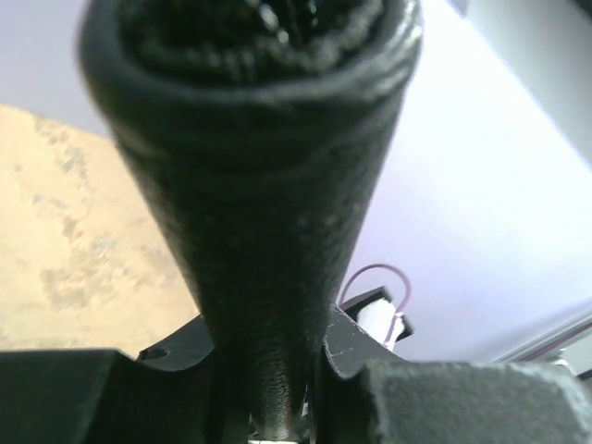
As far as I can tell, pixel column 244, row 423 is 10.2 cm from the camera.
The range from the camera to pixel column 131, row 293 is 74.3 cm.
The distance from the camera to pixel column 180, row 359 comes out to 6.9 cm.
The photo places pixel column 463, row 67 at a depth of 80.7 cm.
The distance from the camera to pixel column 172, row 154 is 3.7 cm.
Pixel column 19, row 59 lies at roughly 70.1 cm from the camera.
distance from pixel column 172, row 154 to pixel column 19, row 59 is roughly 91.4 cm
